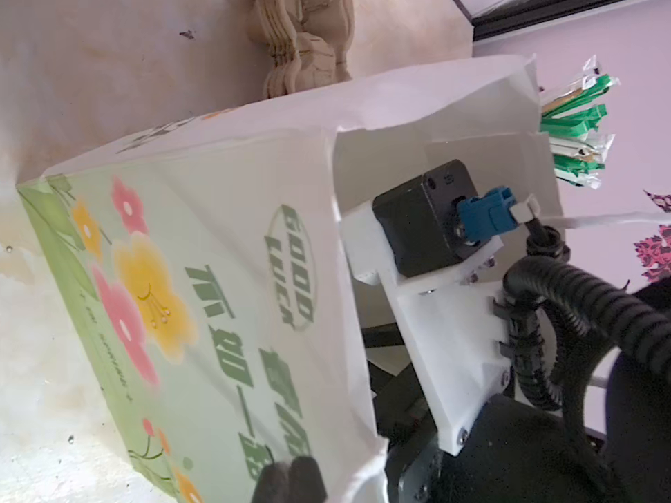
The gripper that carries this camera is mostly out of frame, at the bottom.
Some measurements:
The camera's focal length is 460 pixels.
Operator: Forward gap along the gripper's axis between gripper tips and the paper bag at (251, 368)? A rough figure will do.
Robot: 5 cm
